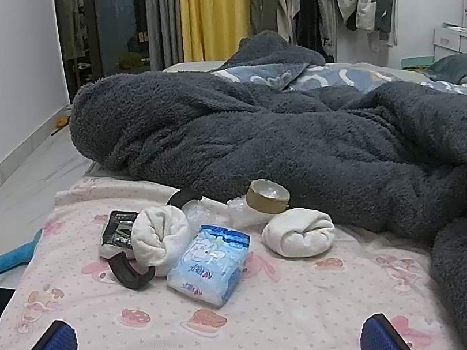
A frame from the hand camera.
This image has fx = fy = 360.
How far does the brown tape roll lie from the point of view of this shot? approx. 39.0cm
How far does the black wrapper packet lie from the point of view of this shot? approx. 37.4cm
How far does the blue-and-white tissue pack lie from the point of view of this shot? approx. 31.7cm
